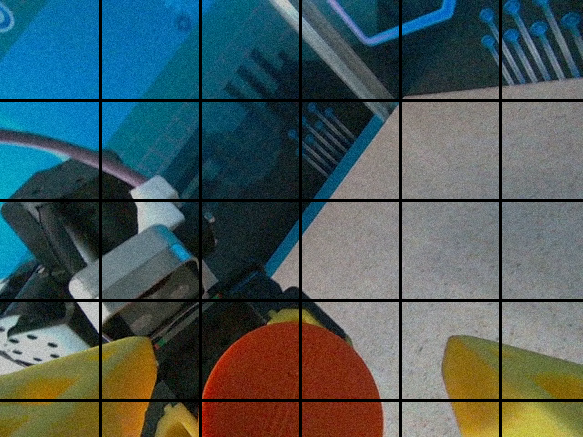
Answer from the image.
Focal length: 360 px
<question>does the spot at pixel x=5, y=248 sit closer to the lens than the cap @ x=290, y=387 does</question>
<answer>Nope.</answer>
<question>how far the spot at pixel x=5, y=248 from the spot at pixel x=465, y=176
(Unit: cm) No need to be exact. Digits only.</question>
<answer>74</answer>
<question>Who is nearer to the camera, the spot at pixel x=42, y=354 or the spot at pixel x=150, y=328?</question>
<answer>spot at pixel x=150, y=328</answer>
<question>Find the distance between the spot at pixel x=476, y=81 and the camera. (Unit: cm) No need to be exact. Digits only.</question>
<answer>59</answer>
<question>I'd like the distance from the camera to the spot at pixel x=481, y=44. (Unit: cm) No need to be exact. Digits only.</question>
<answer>52</answer>
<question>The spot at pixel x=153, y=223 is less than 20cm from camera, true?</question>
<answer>Yep.</answer>
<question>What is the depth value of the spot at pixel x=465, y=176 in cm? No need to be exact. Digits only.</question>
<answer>51</answer>
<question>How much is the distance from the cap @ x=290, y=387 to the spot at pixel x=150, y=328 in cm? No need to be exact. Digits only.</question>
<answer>8</answer>
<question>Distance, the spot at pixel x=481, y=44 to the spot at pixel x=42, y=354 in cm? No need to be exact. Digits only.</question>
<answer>63</answer>
